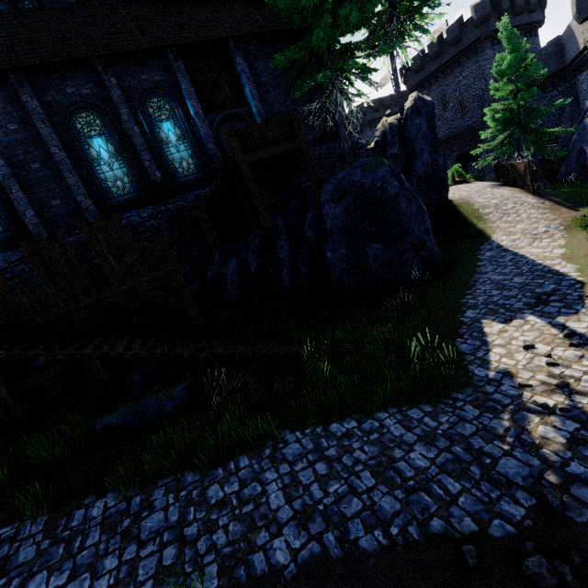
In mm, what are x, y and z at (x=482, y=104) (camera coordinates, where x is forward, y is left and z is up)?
(33000, -21192, 21295)

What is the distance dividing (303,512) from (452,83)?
4534 centimetres

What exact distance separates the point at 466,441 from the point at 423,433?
0.77 meters

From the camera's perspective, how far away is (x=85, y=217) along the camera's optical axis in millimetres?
12555

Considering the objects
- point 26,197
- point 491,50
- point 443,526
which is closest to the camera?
point 443,526

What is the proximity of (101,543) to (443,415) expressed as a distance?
22.6 feet

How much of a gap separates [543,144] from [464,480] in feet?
83.5

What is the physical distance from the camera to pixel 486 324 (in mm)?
9008

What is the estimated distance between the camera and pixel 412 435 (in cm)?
600

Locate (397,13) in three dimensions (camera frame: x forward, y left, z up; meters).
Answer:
(15.23, -5.35, 14.54)

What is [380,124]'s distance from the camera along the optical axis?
16969 millimetres

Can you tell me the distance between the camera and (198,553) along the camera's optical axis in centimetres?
457

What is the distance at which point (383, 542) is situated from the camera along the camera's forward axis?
423cm

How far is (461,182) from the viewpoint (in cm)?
2620

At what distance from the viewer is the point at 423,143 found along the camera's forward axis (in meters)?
16.4

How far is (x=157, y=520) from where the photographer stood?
17.4ft

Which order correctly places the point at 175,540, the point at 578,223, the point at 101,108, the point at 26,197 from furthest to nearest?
1. the point at 578,223
2. the point at 101,108
3. the point at 26,197
4. the point at 175,540

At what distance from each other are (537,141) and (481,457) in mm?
24959

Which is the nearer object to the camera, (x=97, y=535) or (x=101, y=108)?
(x=97, y=535)

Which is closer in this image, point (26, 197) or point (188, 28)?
point (26, 197)

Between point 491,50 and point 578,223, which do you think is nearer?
point 578,223

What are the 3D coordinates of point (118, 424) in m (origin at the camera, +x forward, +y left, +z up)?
(7.65, 4.58, -3.41)

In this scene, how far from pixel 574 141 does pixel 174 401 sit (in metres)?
31.1
